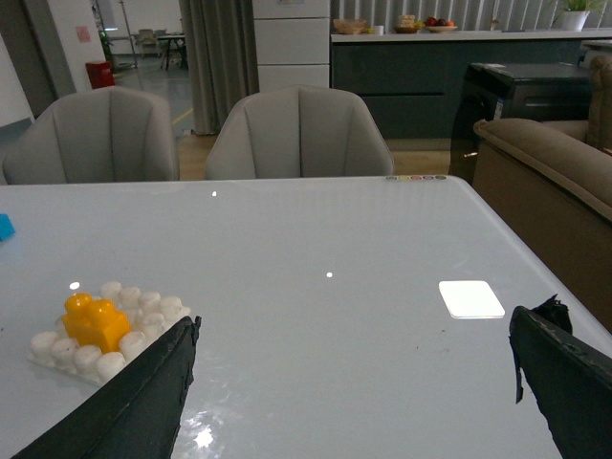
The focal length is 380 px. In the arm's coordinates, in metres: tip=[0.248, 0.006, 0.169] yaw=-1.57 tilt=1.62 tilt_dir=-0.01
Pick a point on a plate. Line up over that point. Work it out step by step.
Plate: at (72, 355)
Going straight down, the gripper lands: below the picture
Error right in the picture ~ -0.263 m
Error up in the picture ~ 0.216 m
Picture right, in the arm's axes = (cos(yaw), sin(yaw)) = (cos(-1.57), sin(-1.57)) = (0.001, -1.000)
Picture up, in the arm's axes = (-sin(yaw), cos(yaw)) = (1.000, 0.001)
Move = error right * picture right + error up * picture up = -0.263 * (0.001, -1.000) + 0.216 * (1.000, 0.001) = (0.216, 0.263) m
Goal = tip + move = (0.248, 0.006) + (0.216, 0.263) = (0.464, 0.269) m
Distance to move = sqrt(0.216**2 + 0.263**2) = 0.340 m
Already lined up (within 0.02 m)? 0.340 >= 0.02, so no
